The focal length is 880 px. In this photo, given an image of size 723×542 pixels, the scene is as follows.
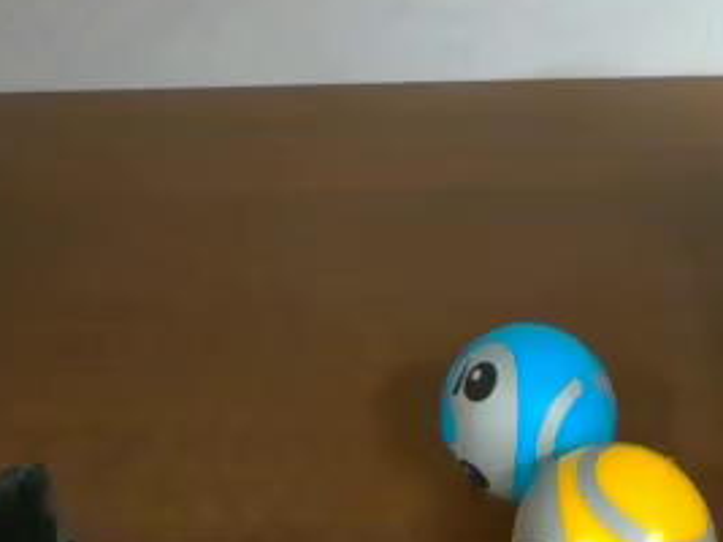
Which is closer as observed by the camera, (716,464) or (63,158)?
(716,464)

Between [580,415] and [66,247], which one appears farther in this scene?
[66,247]

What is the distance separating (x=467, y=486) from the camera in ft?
1.049

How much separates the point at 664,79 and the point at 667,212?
179 mm

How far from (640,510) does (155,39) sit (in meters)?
0.510

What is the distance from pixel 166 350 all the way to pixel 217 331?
23 millimetres

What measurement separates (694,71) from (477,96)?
0.512 ft

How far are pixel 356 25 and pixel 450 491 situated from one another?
381 millimetres

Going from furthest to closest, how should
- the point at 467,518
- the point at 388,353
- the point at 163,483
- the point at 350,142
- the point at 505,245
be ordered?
the point at 350,142, the point at 505,245, the point at 388,353, the point at 163,483, the point at 467,518

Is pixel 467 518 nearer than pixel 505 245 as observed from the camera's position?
Yes

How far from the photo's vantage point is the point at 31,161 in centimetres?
57.5

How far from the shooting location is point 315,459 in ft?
1.116

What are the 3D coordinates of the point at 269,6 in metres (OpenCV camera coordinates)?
(-0.062, -0.182, 0.607)

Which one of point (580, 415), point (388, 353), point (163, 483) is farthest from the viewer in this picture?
point (388, 353)

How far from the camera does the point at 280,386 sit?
1.237 feet

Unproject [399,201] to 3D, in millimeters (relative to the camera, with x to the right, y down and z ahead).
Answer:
(22, -38, 486)

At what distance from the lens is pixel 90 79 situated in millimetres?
660

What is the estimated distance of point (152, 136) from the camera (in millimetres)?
587

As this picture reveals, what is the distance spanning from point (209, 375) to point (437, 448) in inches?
4.22

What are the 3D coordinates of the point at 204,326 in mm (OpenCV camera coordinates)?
(-69, 24, 415)

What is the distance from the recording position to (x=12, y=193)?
0.543 meters

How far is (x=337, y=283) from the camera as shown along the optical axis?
1.411 ft

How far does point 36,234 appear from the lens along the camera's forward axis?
0.501m
